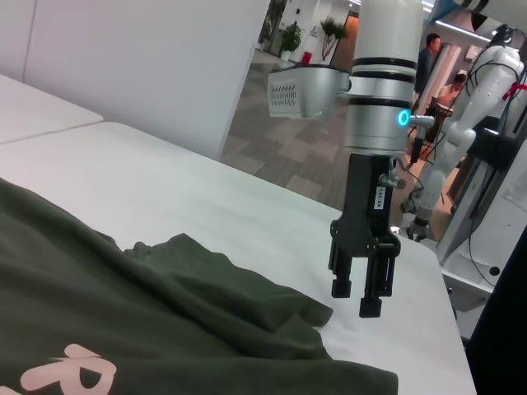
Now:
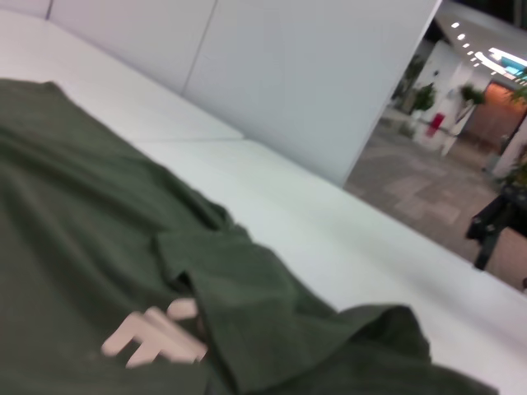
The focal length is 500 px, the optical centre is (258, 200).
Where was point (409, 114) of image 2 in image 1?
[279, 56]
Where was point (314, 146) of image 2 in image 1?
[184, 119]
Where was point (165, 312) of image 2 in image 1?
[20, 386]
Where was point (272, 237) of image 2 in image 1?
[149, 240]
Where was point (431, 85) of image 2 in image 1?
[295, 23]
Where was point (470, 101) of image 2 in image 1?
[332, 36]
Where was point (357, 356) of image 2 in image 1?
[253, 374]
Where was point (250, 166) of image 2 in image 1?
[115, 155]
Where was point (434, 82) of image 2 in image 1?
[297, 21]
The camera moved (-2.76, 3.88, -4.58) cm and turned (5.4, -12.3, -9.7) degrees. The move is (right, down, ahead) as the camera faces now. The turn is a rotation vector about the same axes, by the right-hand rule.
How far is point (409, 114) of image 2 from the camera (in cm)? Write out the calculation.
In image 1: (279, 56)
Lens distortion: small
With the camera's turn undone = (279, 56) rotated by (-5.4, 12.3, 9.7) degrees = (408, 116)
Parallax in y = 116 − 114 = 2 px, too small to triangulate
Depth ≈ 655.0 cm
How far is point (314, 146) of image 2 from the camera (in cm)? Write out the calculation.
In image 1: (184, 119)
Lens distortion: small
With the camera's turn undone = (184, 119) rotated by (-5.4, 12.3, 9.7) degrees = (302, 165)
Parallax in y = 165 − 146 = 19 px
Pixels from centre = 165 − 200 = -35 px
Depth = (focal length × move down − pixels from centre × move ahead) ÷ parallax = (500 × 3.88 − (-35) × (-4.58)) ÷ 19 = (1940 − 160.3) ÷ 19 = 1779.7 ÷ 19 = 93.7 cm
